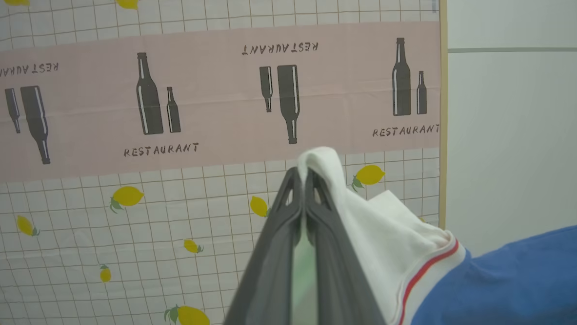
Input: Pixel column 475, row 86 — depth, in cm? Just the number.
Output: 74.1
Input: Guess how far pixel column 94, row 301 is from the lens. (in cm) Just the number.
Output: 62.1
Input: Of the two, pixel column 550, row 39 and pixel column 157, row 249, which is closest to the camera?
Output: pixel column 157, row 249
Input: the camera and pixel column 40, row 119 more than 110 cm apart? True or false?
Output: False
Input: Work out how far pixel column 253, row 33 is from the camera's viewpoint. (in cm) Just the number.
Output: 52.4
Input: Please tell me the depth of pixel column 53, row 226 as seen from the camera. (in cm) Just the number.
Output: 58.2
